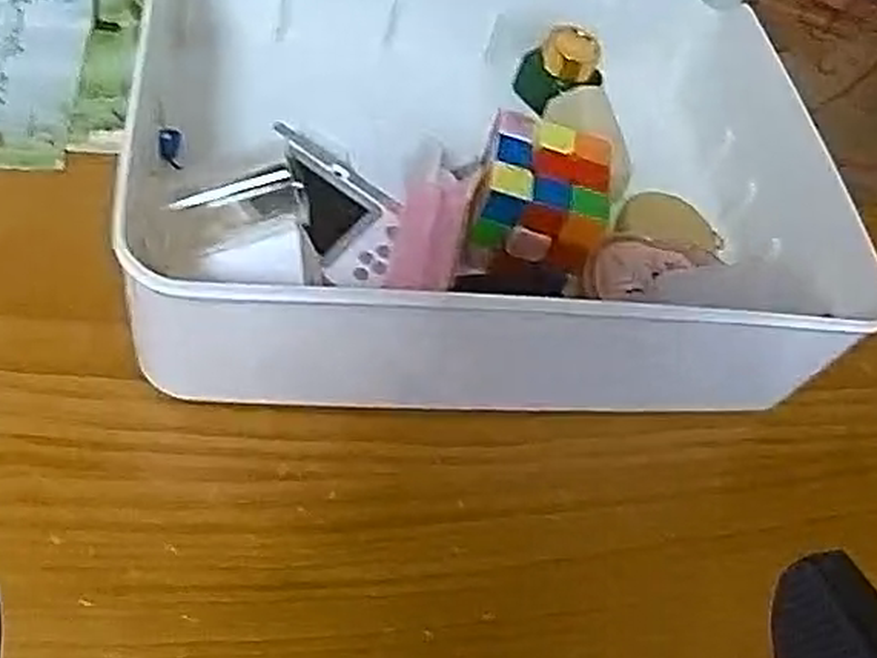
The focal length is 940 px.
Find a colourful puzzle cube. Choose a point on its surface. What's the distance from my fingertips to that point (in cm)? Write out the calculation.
Where the fingertips would meet: pixel (374, 540), depth ≈ 13.1 cm
Colourful puzzle cube: pixel (547, 177), depth ≈ 40.5 cm
Forward = object depth − fingertip depth = 40.5 − 13.1 = 27.4 cm
Right of the fingertips ≈ 7.5 cm
Down from the fingertips ≈ -8.6 cm
Total distance = √(forward² + right² + down²) = √(27.4² + 7.5² + (-8.6)²) = 29.7 cm
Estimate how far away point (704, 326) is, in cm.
34.0
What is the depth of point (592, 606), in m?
0.350
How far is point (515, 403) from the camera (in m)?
0.386
